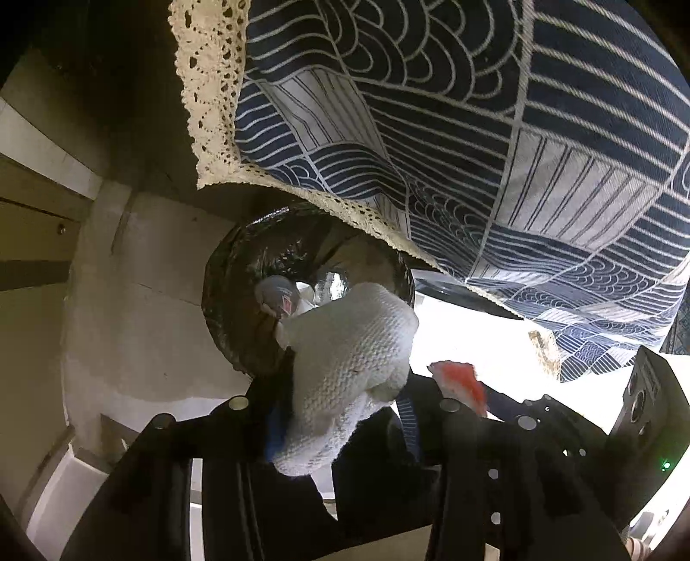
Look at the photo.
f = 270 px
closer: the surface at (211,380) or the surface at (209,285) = the surface at (209,285)
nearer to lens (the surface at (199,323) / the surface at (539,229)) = the surface at (539,229)
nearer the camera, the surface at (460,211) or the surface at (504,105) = the surface at (504,105)
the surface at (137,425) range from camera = 25.0 in
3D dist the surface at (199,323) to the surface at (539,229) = 32.7 in
